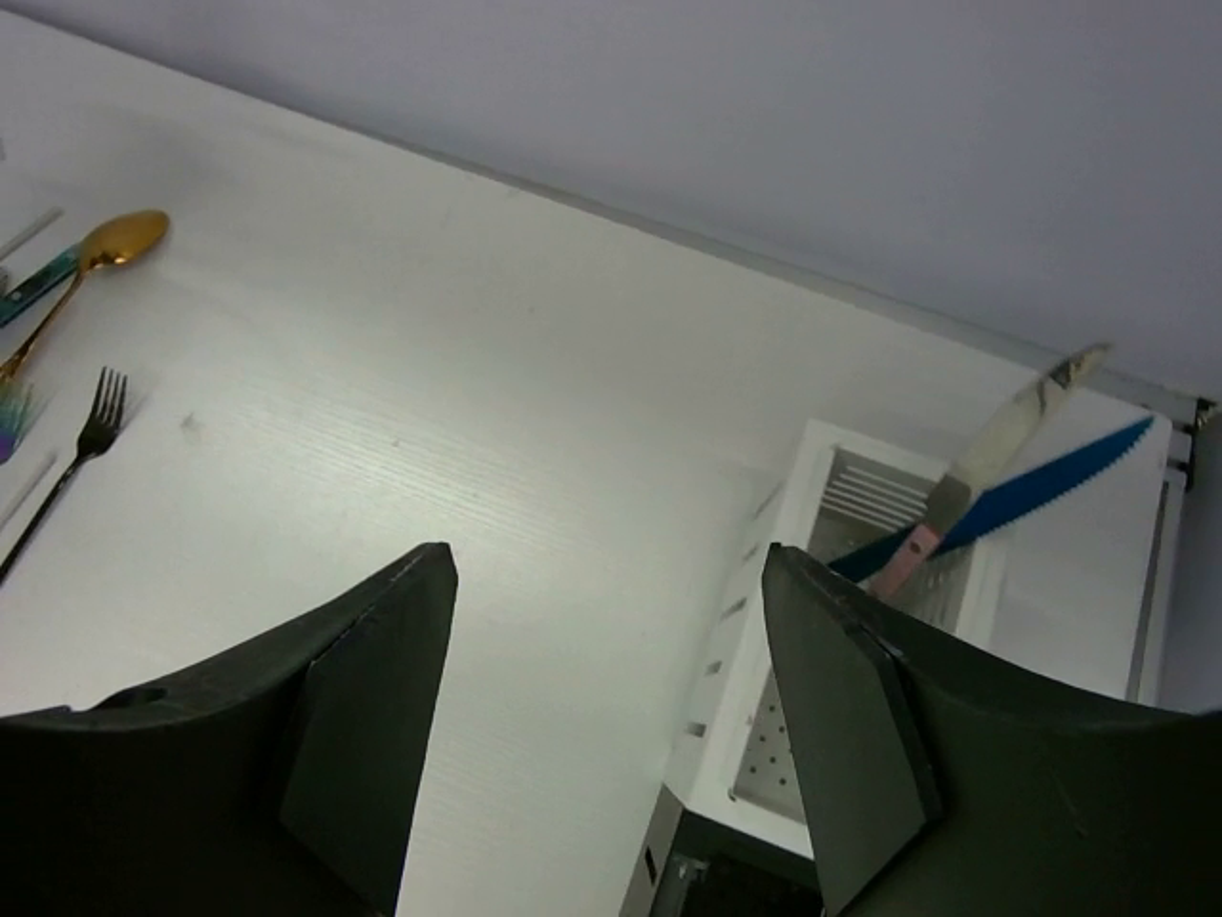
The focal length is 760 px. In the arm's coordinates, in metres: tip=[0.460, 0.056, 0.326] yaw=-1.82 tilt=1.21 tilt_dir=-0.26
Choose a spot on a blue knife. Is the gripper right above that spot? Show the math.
Blue knife: at (1028, 491)
Going straight down, the gripper lands at: (596, 676)
Error right in the image ≈ 0.190 m
Error up in the image ≈ 0.068 m
Image right, in the arm's axes = (cos(yaw), sin(yaw)) = (cos(-1.82), sin(-1.82)) = (-0.247, -0.969)
Image up, in the arm's axes = (-sin(yaw), cos(yaw)) = (0.969, -0.247)
Move = error right × image right + error up × image up = 0.190 × (-0.247, -0.969) + 0.068 × (0.969, -0.247) = (0.019, -0.201) m
Goal = tip + move = (0.460, 0.056) + (0.019, -0.201) = (0.479, -0.145) m
Length of the move = √(0.019² + (-0.201)²) = 0.202 m
Lined up (within 0.02 m)? 0.202 ≥ 0.02, so no
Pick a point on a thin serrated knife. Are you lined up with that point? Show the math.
Thin serrated knife: at (978, 469)
Going straight down, the gripper lands at: (596, 676)
Error right in the image ≈ 0.172 m
Error up in the image ≈ 0.080 m
Image right, in the arm's axes = (cos(yaw), sin(yaw)) = (cos(-1.82), sin(-1.82)) = (-0.247, -0.969)
Image up, in the arm's axes = (-sin(yaw), cos(yaw)) = (0.969, -0.247)
Move = error right × image right + error up × image up = 0.172 × (-0.247, -0.969) + 0.080 × (0.969, -0.247) = (0.035, -0.186) m
Goal = tip + move = (0.460, 0.056) + (0.035, -0.186) = (0.495, -0.130) m
Length of the move = √(0.035² + (-0.186)²) = 0.189 m
Lined up (within 0.02 m)? 0.189 ≥ 0.02, so no
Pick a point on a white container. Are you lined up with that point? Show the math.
White container: at (854, 488)
Going straight down, the gripper lands at: (596, 676)
Error right in the image ≈ 0.134 m
Error up in the image ≈ 0.088 m
Image right, in the arm's axes = (cos(yaw), sin(yaw)) = (cos(-1.82), sin(-1.82)) = (-0.247, -0.969)
Image up, in the arm's axes = (-sin(yaw), cos(yaw)) = (0.969, -0.247)
Move = error right × image right + error up × image up = 0.134 × (-0.247, -0.969) + 0.088 × (0.969, -0.247) = (0.052, -0.152) m
Goal = tip + move = (0.460, 0.056) + (0.052, -0.152) = (0.512, -0.096) m
Length of the move = √(0.052² + (-0.152)²) = 0.161 m
Lined up (within 0.02 m)? 0.161 ≥ 0.02, so no
